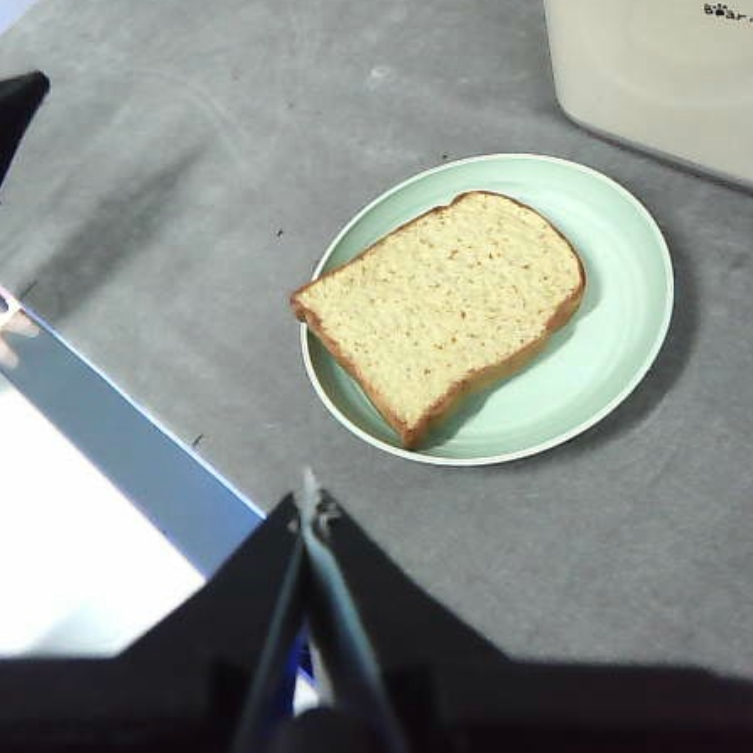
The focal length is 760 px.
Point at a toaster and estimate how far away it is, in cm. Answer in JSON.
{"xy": [698, 63], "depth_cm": 35.0}
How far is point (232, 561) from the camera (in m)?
0.10
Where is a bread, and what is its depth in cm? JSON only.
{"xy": [455, 299], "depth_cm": 41.1}
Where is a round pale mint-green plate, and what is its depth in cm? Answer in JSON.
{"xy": [593, 362], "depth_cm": 39.0}
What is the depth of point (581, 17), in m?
0.38
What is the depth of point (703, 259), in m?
0.40
